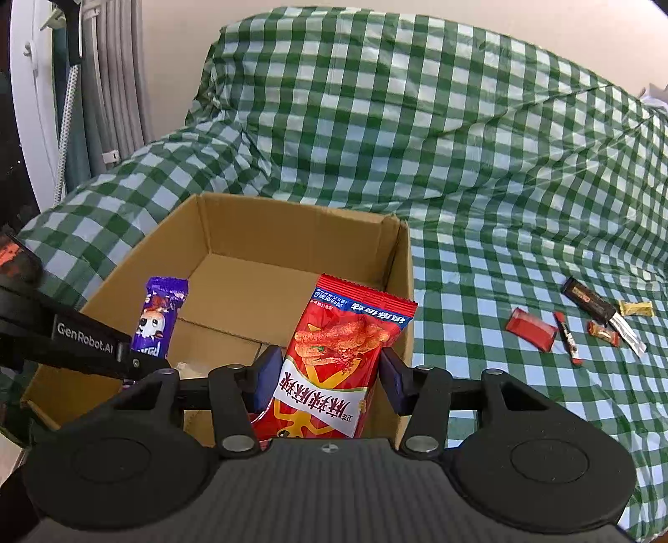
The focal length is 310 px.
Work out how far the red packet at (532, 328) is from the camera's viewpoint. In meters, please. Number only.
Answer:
0.383
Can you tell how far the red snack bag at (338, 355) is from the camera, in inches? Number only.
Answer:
5.6
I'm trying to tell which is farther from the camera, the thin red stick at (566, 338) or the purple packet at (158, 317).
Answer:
thin red stick
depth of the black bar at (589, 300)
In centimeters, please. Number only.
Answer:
41.2
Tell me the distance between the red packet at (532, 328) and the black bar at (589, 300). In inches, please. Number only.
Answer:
6.7
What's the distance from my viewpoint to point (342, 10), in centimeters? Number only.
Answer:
46.5
